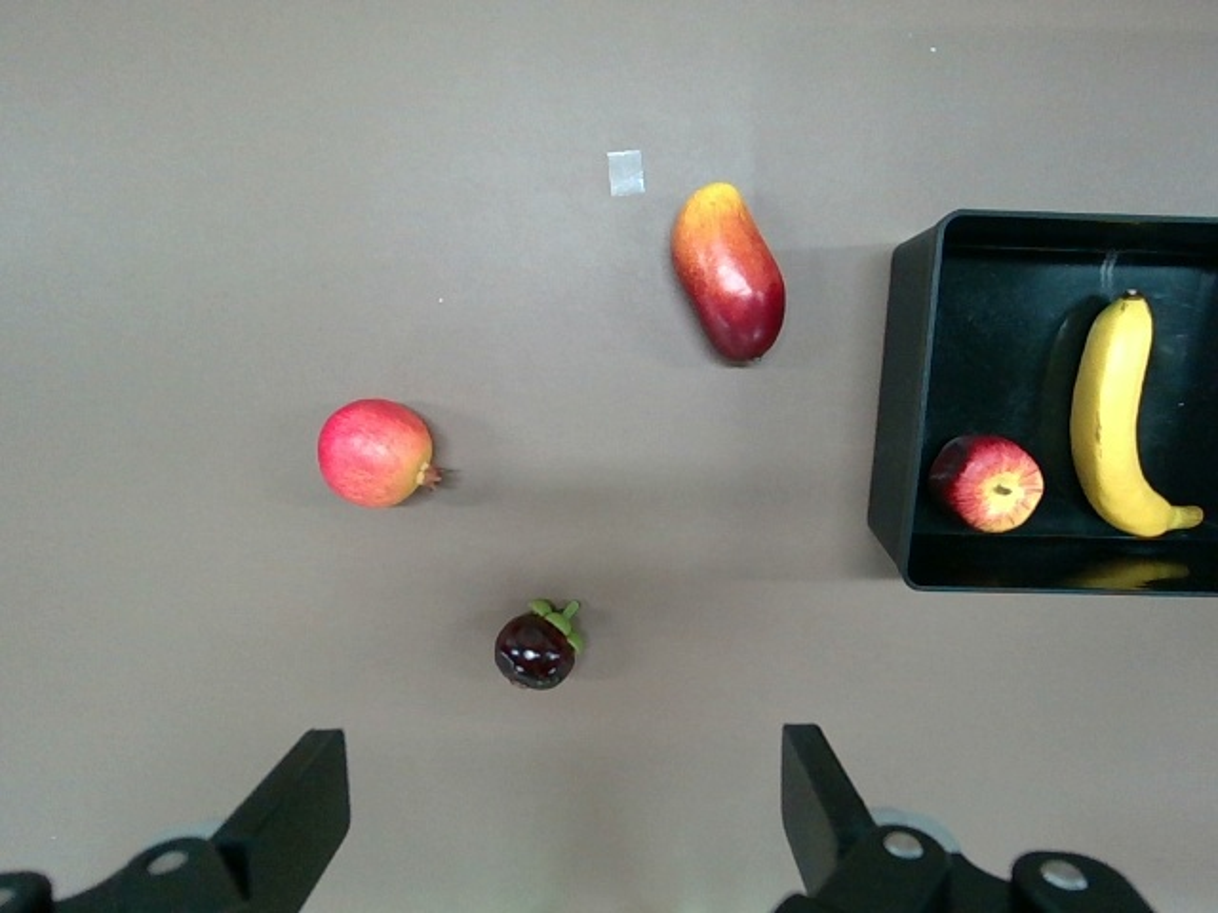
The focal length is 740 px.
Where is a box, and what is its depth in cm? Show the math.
Pixel: (901, 400)
Edges: (1041, 592), (1050, 214)
Size in the image = √((1050 − 1041)² + (592 − 214)²) = 378 px
Actual size ≈ 24.1 cm
Depth = focal length × actual size ÷ size in the image = 740 × 24.1 ÷ 378 = 47.2 cm
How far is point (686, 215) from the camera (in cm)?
49.6
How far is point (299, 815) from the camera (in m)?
0.128
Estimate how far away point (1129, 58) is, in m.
0.508
